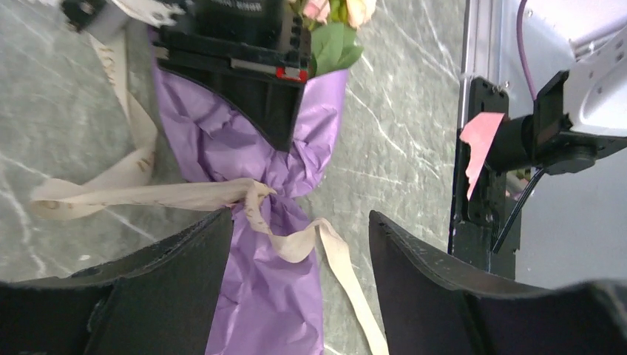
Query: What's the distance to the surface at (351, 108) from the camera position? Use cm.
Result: 34.2 centimeters
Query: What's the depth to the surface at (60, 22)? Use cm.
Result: 23.6 centimeters
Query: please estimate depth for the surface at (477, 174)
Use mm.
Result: 386 millimeters
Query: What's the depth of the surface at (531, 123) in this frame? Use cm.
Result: 35.3 centimeters
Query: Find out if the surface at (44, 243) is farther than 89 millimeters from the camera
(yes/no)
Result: yes
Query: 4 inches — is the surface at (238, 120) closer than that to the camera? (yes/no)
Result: no
